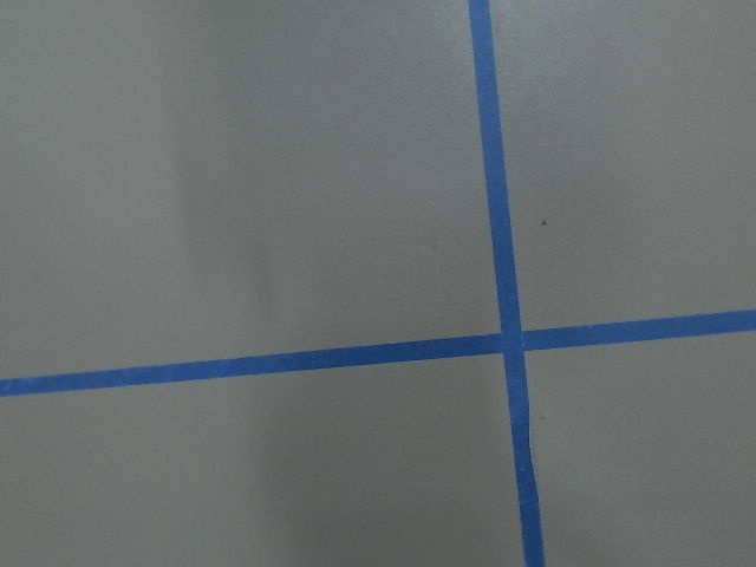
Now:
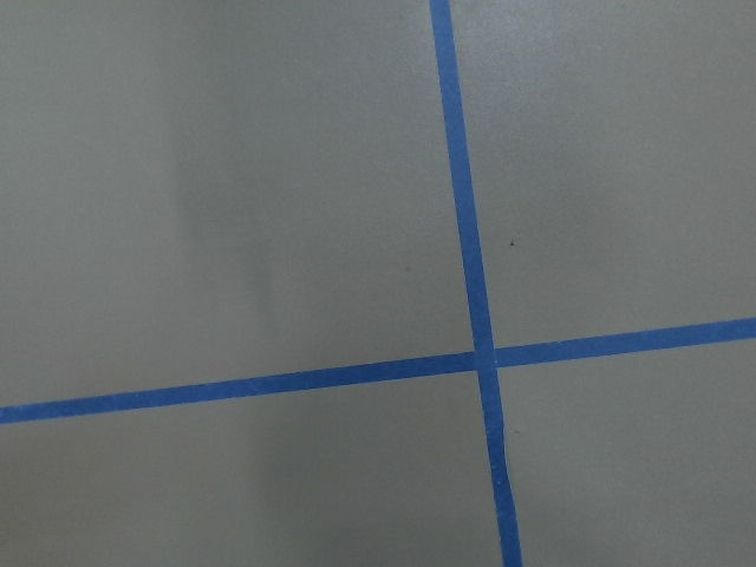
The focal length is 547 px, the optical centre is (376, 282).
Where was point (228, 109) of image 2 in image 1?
[251, 75]
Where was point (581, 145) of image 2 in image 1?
[620, 122]
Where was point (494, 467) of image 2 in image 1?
[517, 453]
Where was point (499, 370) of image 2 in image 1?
[526, 353]
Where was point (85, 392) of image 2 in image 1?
[95, 366]
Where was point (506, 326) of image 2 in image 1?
[535, 308]
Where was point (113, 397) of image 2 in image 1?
[125, 371]
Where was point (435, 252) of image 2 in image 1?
[463, 229]
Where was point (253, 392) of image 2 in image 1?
[269, 370]
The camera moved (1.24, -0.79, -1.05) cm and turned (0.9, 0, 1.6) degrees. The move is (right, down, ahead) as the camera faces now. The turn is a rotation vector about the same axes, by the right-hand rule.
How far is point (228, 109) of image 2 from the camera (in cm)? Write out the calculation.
Same point in image 1: (251, 75)
Lens distortion: small
Without the rotation = (251, 75) rotated by (-0.9, 0, -1.6) degrees = (246, 88)
Disparity in y = 88 - 109 = -21 px
Pixels from centre = 88 - 282 = -194 px
Depth = (focal length · move down - pixels from centre · move ahead) / disparity = (547 · (-0.79) - (-194) · (-1.05)) / (-21) = (-432.13 - 203.7) / (-21) = -635.83 / (-21) = 30.3 cm
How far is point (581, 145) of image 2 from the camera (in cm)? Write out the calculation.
Same point in image 1: (620, 122)
Lens distortion: small
Without the rotation = (620, 122) rotated by (-0.9, 0, -1.6) degrees = (614, 125)
Disparity in x = 614 - 581 = 33 px
Pixels from centre = 614 - 376 = 238 px
Depth = (focal length · move right - pixels from centre · move ahead) / disparity = (547 · 1.24 - 238 · (-1.05)) / 33 = (678.28 - (-249.9)) / 33 = 928.18 / 33 = 28.1 cm
